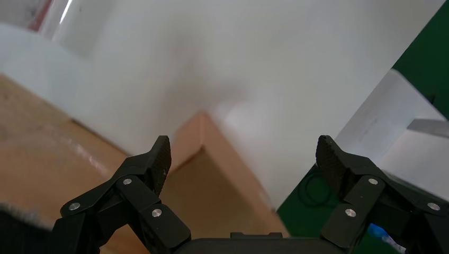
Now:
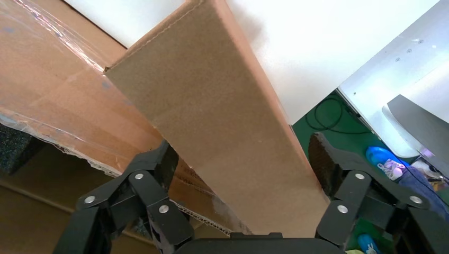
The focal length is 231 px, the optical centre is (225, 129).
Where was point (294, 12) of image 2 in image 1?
[262, 121]
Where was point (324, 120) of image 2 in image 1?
[316, 196]
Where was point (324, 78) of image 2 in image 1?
[296, 165]
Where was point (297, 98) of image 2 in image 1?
[278, 183]
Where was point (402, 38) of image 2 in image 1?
[361, 120]
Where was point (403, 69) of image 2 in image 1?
[371, 144]
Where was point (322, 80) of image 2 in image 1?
[295, 166]
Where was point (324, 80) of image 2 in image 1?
[297, 166]
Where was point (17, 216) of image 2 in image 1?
out of view
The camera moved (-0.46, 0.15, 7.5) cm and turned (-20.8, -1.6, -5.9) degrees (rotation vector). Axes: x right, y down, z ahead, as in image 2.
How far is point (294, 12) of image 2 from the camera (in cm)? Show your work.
Match in image 1: (262, 121)
Lens distortion: small
Without the rotation = (262, 121) rotated by (20.8, 1.6, 5.9) degrees = (277, 37)
Disparity in y = 37 - 12 = 25 px
Pixels from centre = 37 - 129 = -92 px
Depth = (focal length · move down - pixels from centre · move ahead) / disparity = (231 · 0.15 - (-92) · 7.5) / 25 = (34.65 - (-690)) / 25 = 724.65 / 25 = 29.0 cm
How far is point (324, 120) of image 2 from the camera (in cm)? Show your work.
Match in image 1: (316, 196)
Lens distortion: small
Without the rotation = (316, 196) rotated by (20.8, 1.6, 5.9) degrees = (317, 120)
Disparity in x = 317 - 324 = -7 px, too small to triangulate
Estimated depth ≈ 108.3 cm
